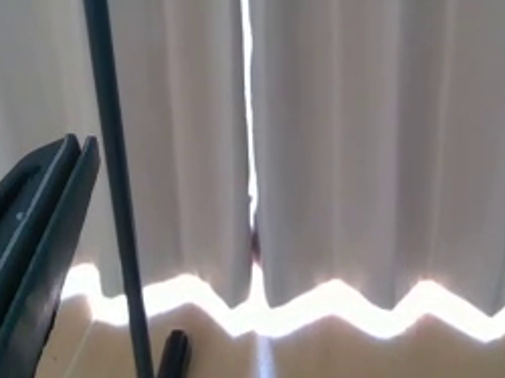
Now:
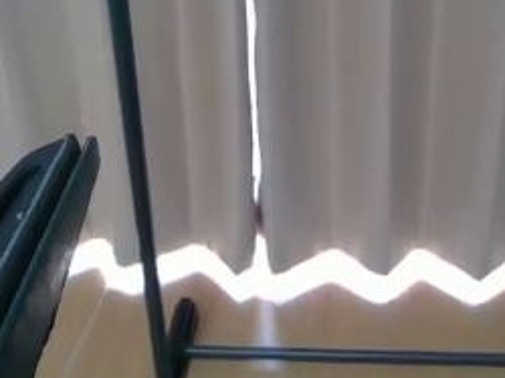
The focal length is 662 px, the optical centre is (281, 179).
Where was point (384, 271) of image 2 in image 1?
[390, 305]
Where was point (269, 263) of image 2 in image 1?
[266, 295]
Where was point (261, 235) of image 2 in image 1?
[258, 264]
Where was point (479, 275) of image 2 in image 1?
[491, 310]
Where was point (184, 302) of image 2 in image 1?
[176, 335]
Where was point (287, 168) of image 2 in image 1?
[287, 193]
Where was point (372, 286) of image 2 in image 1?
[376, 320]
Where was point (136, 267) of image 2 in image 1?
[121, 298]
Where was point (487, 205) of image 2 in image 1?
[501, 234]
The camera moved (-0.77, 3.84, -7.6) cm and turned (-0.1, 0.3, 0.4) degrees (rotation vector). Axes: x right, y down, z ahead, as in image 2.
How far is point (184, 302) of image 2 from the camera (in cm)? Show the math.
Same point in image 1: (176, 335)
Lens distortion: small
Without the rotation = (176, 335) rotated by (0.1, -0.3, -0.4) degrees = (174, 335)
Disparity in y = 335 − 302 = 33 px
Pixels from centre = 335 − 179 = 156 px
Depth = (focal length × move down − pixels from centre × move ahead) / disparity = (662 × 3.84 − 156 × (-7.6)) / 33 = (2542.08 − (-1185.6)) / 33 = 3727.68 / 33 = 113.0 cm
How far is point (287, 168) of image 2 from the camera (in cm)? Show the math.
Same point in image 1: (287, 193)
Lens distortion: small
Without the rotation = (287, 193) rotated by (0.1, -0.3, -0.4) degrees = (284, 192)
Disparity in y = 192 − 168 = 24 px
Pixels from centre = 192 − 179 = 13 px
Depth = (focal length × move down − pixels from centre × move ahead) / disparity = (662 × 3.84 − 13 × (-7.6)) / 24 = (2542.08 − (-98.8)) / 24 = 2640.88 / 24 = 110.0 cm
